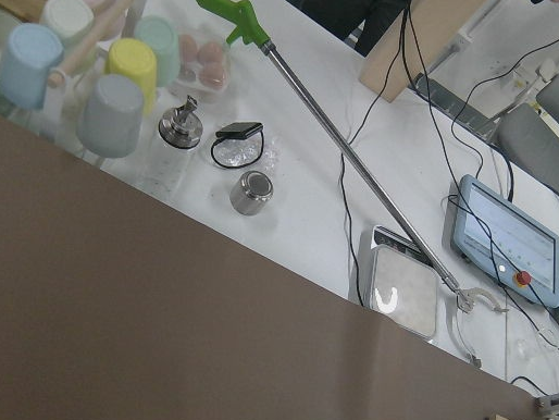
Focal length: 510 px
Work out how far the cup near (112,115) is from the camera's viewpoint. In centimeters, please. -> 59.7 centimeters.
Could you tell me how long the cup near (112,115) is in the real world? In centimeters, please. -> 10.3 centimeters.
